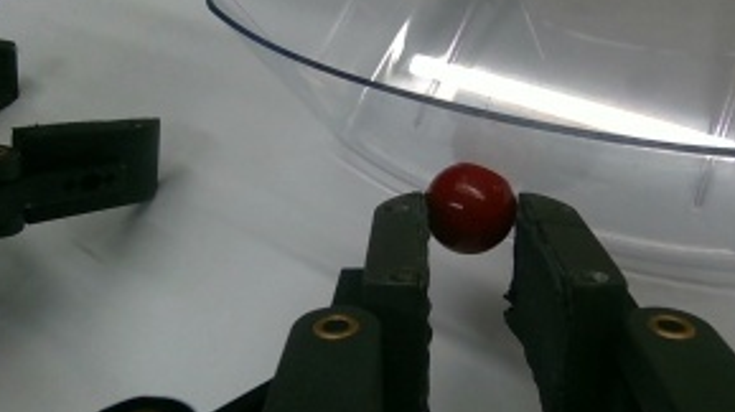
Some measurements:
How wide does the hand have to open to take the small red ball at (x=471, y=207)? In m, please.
0.015
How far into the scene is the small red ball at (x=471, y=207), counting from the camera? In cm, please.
9.1
